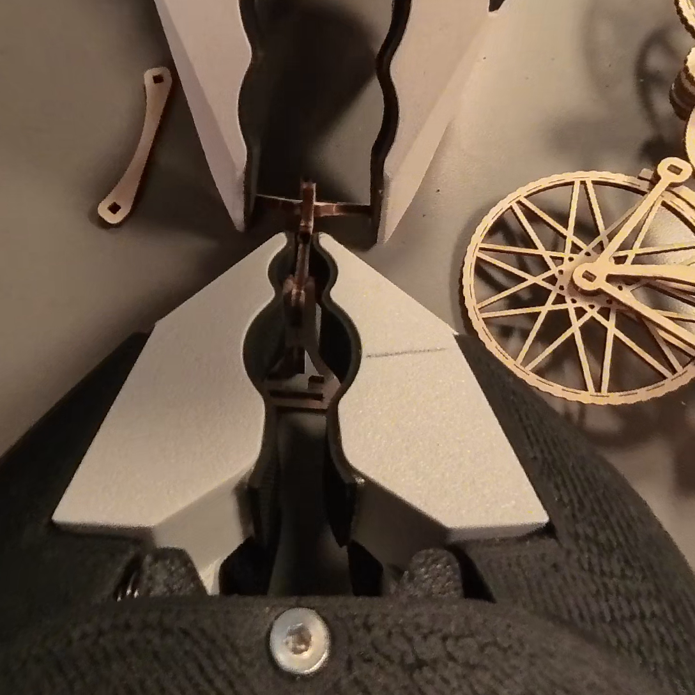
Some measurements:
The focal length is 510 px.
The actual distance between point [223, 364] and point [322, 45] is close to 5 in.
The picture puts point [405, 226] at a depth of 6 in.
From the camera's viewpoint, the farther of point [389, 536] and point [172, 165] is point [172, 165].
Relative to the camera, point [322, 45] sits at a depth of 6 in.
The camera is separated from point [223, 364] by 4 in.
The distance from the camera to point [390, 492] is 3 in.
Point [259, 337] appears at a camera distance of 4 in.
